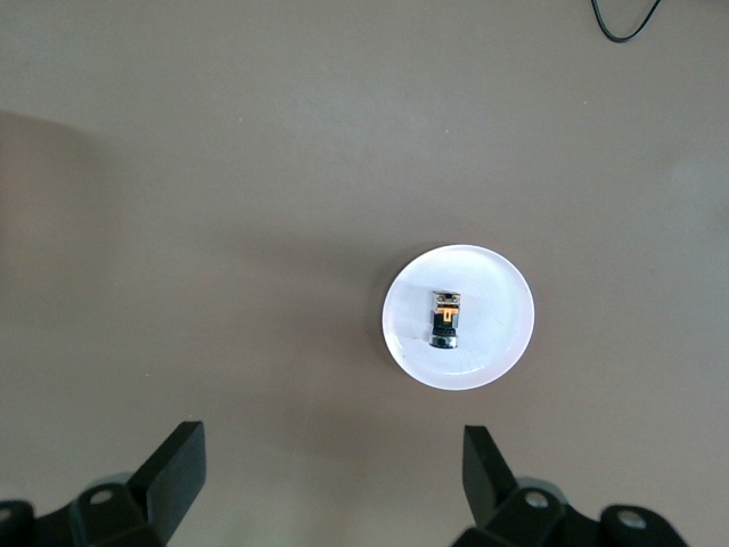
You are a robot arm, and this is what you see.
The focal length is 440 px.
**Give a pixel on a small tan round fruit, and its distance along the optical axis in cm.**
No small tan round fruit in view, so I can't say.

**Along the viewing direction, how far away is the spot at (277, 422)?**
59.2 cm

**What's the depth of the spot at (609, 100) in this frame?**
49.9 cm

